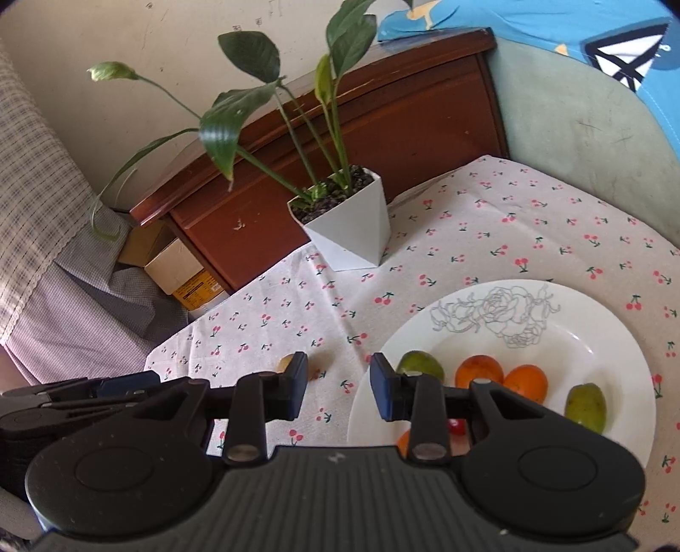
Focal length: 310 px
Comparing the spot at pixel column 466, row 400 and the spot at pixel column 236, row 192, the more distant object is the spot at pixel column 236, row 192.
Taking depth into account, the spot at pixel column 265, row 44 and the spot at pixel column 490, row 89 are 28.9cm apart.
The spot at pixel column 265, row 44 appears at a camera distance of 25.9cm.
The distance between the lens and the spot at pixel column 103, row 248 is 45.0cm.
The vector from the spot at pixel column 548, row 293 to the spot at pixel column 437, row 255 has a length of 12.2cm.
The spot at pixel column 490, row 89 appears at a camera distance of 32.7cm.
